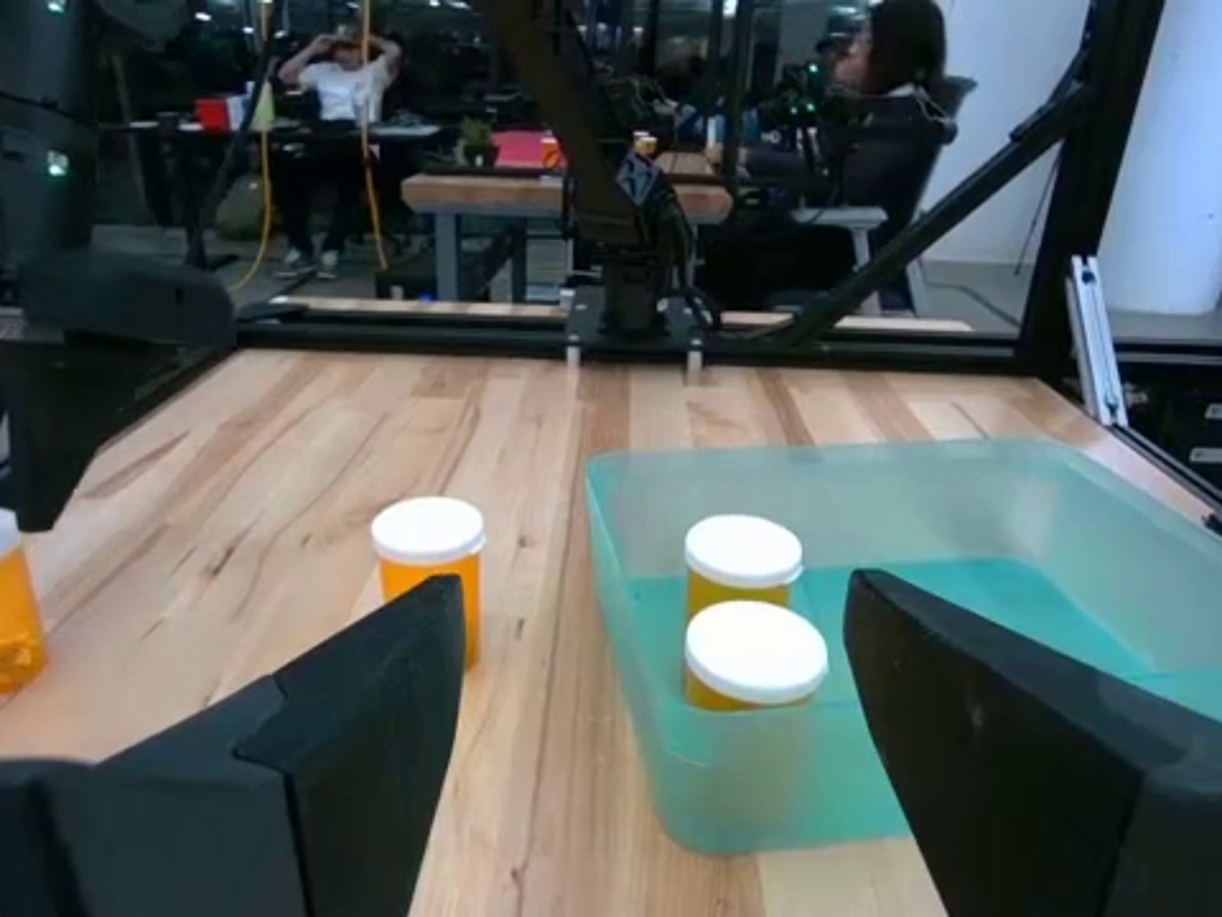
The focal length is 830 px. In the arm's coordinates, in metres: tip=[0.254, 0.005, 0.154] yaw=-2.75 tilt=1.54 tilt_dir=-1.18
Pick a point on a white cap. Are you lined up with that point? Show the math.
White cap: pixel (754, 650)
Where the gripper would land, going straight down: below the image
Offset right in the image ≈ 0.046 m
Offset up in the image ≈ 0.133 m
Image right, in the arm's axes = (cos(yaw), sin(yaw)) = (cos(-2.75), sin(-2.75)) = (-0.924, -0.382)
Image up, in the arm's axes = (-sin(yaw), cos(yaw)) = (0.382, -0.924)
Move = offset right * image right + offset up * image up = 0.046 * (-0.924, -0.382) + 0.133 * (0.382, -0.924) = (0.008, -0.140) m
Goal = tip + move = (0.254, 0.005) + (0.008, -0.140) = (0.262, -0.135) m
Length of the move = sqrt(0.008^2 + (-0.140)^2) = 0.140 m
Lined up (within 0.02 m)? 0.140 >= 0.02, so no
